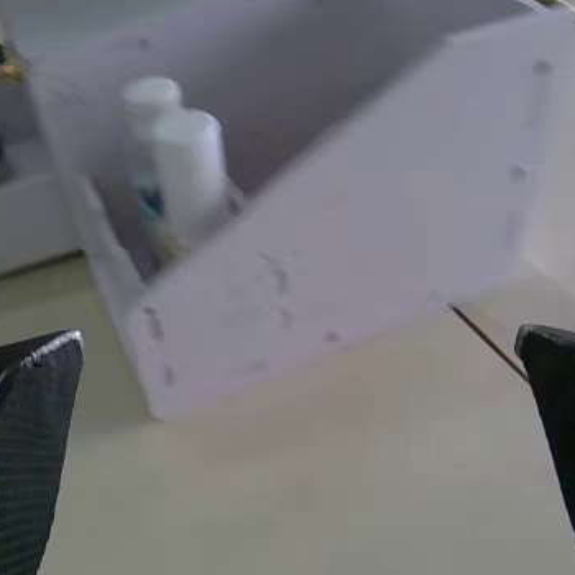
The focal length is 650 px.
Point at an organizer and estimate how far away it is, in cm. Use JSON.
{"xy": [424, 101], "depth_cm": 23.1}
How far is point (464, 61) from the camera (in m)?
0.228
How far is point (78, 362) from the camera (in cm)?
9.7
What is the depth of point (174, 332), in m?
0.248
